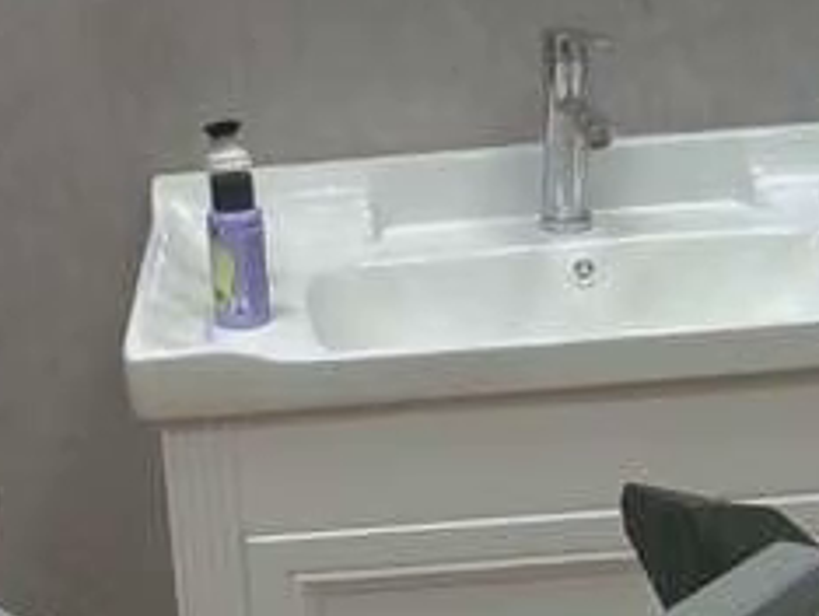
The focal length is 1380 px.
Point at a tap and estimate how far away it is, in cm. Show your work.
Location: (572, 117)
Edges: (574, 229), (578, 33)
Apparent size = sqrt((578 - 574)^2 + (229 - 33)^2) = 196 px
Physical size ≈ 18.8 cm
Distance = focal length * physical size / apparent size = 1380 * 18.8 / 196 = 132.4 cm
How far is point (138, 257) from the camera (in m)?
1.395
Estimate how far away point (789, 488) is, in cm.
95.4
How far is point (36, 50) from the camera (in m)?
1.349
